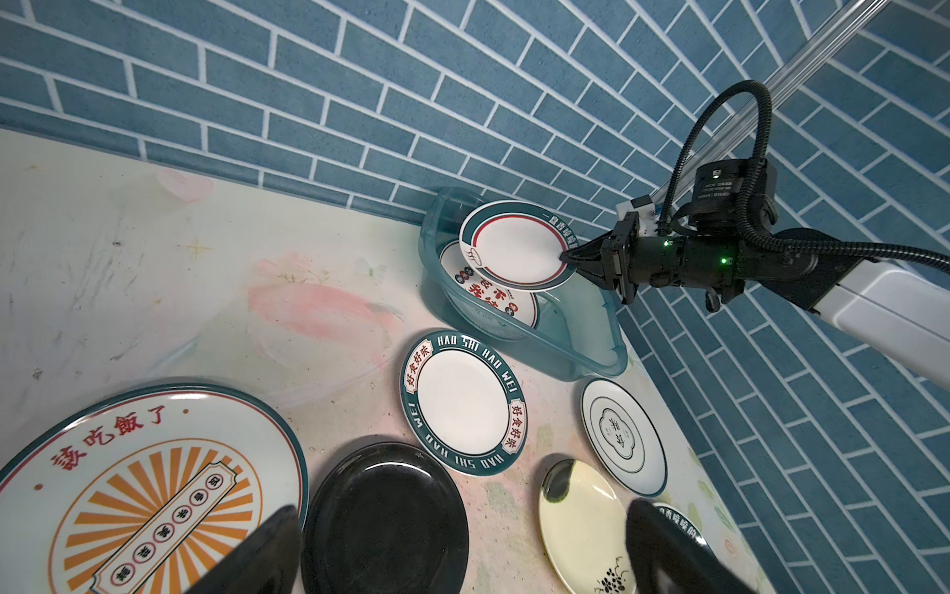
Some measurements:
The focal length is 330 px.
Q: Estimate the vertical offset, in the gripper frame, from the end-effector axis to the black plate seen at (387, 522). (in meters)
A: 0.201 meters down.
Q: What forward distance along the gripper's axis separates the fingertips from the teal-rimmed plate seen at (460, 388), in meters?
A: 0.294 meters.
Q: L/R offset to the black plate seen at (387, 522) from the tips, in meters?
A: 0.066 meters left.
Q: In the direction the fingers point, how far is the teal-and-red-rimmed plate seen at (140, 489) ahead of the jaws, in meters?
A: 0.108 meters.
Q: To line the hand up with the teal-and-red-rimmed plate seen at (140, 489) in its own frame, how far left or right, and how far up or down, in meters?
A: 0.234 meters left, 0.121 meters down.
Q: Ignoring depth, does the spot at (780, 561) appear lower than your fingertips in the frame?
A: Yes.
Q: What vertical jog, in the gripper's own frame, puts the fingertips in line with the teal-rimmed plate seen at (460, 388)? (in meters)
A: 0.178 meters down.
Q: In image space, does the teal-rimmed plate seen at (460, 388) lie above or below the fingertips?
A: Above.
